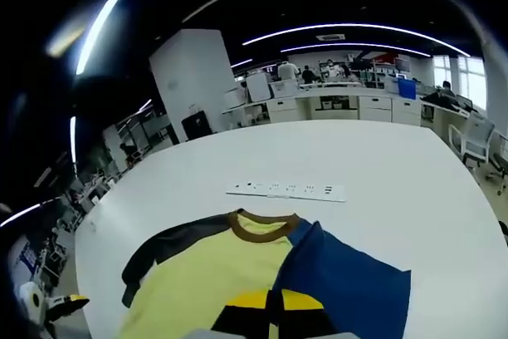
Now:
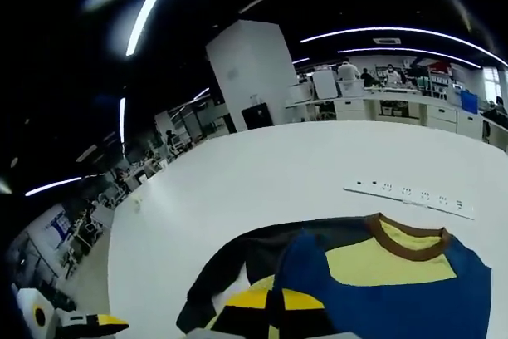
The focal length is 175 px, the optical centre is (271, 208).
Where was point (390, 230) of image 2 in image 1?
[243, 221]
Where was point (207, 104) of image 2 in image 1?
[152, 114]
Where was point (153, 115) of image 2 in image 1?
[102, 131]
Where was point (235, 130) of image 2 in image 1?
[177, 141]
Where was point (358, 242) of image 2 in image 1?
[218, 232]
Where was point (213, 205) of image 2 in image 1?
[144, 218]
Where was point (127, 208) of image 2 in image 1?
[85, 229]
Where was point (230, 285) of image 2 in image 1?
[148, 270]
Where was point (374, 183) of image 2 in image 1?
[251, 184]
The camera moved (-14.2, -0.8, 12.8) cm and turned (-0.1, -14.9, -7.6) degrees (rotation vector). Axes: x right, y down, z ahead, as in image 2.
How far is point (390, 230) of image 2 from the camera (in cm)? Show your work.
Same point in image 1: (243, 221)
Lens distortion: too large to triangulate
Depth ≈ 21.4 cm
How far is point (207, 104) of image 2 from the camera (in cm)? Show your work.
Same point in image 1: (152, 114)
Lens distortion: too large to triangulate
Depth ≈ 495.2 cm
